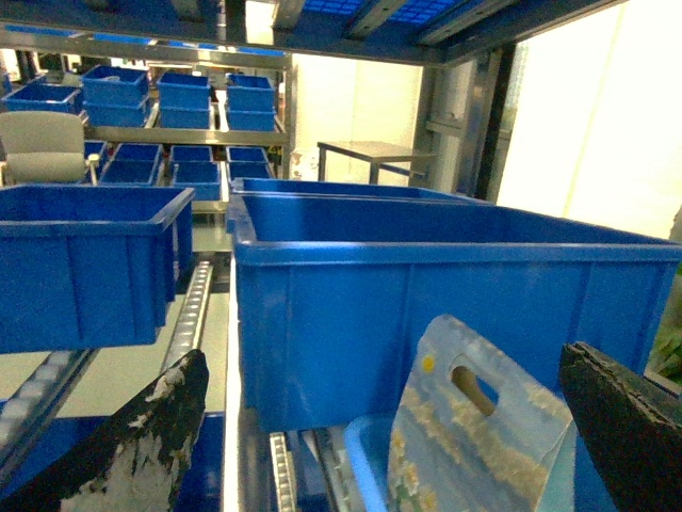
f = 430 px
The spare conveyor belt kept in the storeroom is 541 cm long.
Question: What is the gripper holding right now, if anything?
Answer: Nothing

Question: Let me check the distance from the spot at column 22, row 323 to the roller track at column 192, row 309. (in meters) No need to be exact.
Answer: 0.24

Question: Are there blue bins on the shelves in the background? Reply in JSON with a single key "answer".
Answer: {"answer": "yes"}

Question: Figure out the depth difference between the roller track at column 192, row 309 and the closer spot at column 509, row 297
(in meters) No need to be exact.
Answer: 0.33

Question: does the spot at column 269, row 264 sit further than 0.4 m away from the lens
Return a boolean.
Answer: false

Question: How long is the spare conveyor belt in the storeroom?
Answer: The spare conveyor belt is 541 cm long.

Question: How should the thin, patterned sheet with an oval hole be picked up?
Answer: By the edge of its oval hole

